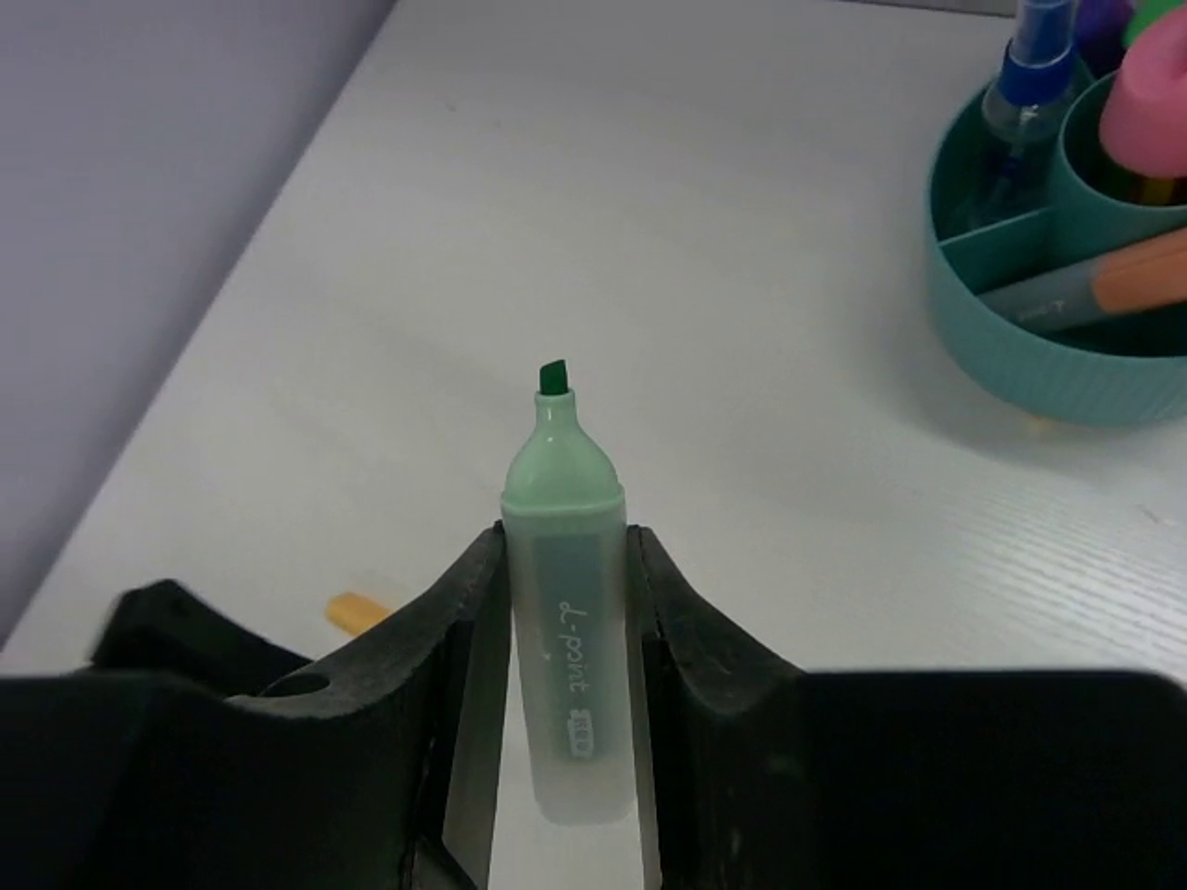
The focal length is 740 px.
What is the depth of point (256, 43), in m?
0.572
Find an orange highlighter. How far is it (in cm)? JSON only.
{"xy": [1132, 279], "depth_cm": 25.0}
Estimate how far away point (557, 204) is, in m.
0.499
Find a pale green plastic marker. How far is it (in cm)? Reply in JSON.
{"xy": [562, 495], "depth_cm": 13.9}
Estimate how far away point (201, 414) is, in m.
0.572
